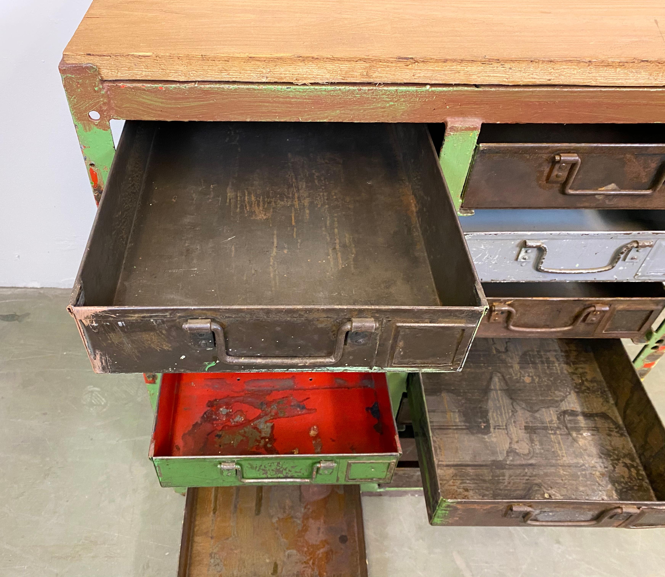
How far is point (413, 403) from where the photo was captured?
4.38 feet

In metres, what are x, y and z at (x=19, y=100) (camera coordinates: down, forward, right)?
(-0.59, 1.61, -0.98)

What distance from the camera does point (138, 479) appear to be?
63.1 inches

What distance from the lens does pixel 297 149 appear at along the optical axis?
1.25 m

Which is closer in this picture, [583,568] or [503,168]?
[503,168]

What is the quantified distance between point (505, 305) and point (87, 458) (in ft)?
4.44

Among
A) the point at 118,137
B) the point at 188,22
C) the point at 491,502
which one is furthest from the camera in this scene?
the point at 118,137

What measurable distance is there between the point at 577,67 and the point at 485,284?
642 mm

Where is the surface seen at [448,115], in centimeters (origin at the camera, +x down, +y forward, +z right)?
(-30, 89, 20)

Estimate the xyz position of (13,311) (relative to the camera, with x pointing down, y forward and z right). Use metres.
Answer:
(0.09, 2.09, -1.29)

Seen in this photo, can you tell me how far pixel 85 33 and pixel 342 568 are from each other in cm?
129

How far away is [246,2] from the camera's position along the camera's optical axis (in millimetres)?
976

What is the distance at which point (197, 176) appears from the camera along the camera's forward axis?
1146 millimetres

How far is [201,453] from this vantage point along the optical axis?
1274mm

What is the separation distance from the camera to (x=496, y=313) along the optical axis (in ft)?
4.03

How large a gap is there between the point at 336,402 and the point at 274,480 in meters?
0.28

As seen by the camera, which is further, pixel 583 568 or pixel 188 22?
pixel 583 568

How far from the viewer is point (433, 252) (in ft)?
3.23

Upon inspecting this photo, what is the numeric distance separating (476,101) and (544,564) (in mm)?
1303

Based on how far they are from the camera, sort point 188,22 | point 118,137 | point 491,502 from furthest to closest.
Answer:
point 118,137 > point 491,502 > point 188,22

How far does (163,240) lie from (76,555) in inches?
39.8

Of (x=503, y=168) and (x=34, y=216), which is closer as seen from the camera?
(x=503, y=168)

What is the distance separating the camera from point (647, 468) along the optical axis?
1298 millimetres
